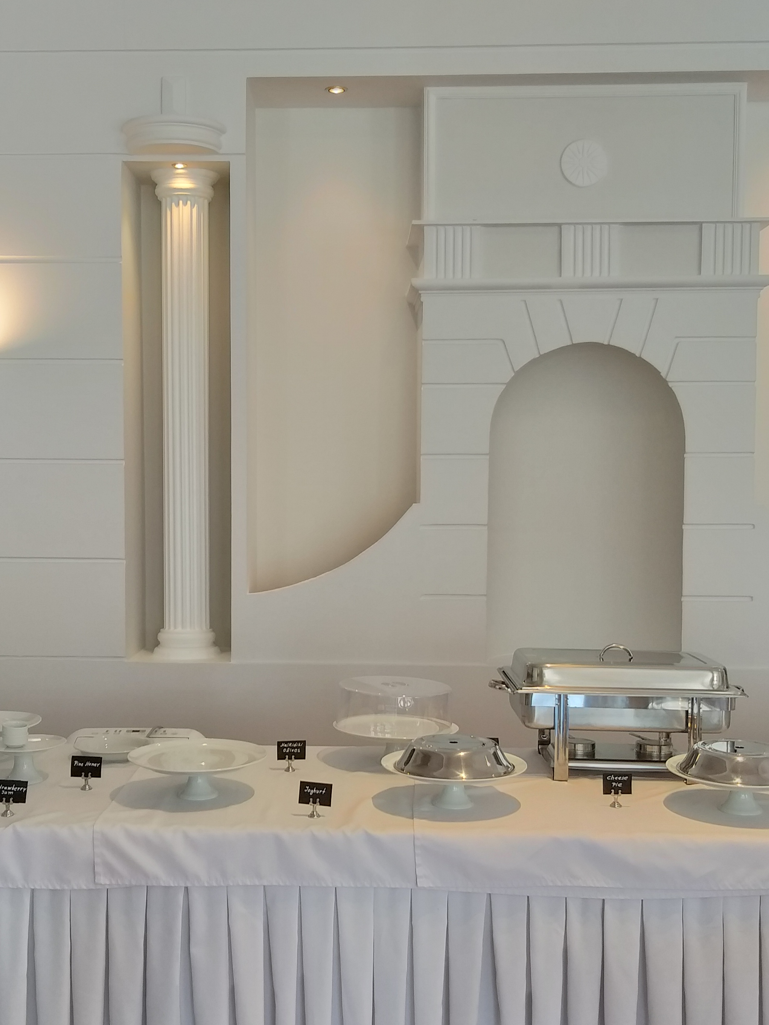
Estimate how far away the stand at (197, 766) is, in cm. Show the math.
Opposite edges: (129, 755), (264, 755)
Real size ≈ 31.6 cm
Apparent size = 264 - 129 = 135 px
Focal length ≈ 1250 px
Depth = focal length * real size / apparent size = 1250 * 31.6 / 135 = 292.6 cm
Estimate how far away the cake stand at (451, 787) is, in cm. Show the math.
Opposite edges: (381, 764), (525, 769)
Real size ≈ 32.8 cm
Apparent size = sqrt((525 - 381)^2 + (769 - 764)^2) = 144 px
Depth = focal length * real size / apparent size = 1250 * 32.8 / 144 = 284.7 cm
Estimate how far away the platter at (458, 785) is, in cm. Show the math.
Opposite edges: (381, 764), (525, 769)
Real size ≈ 32.8 cm
Apparent size = sqrt((525 - 381)^2 + (769 - 764)^2) = 144 px
Depth = focal length * real size / apparent size = 1250 * 32.8 / 144 = 284.7 cm
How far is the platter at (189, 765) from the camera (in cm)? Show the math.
Opposite edges: (129, 758), (262, 758)
Real size ≈ 31.1 cm
Apparent size = 262 - 129 = 133 px
Depth = focal length * real size / apparent size = 1250 * 31.1 / 133 = 292.3 cm
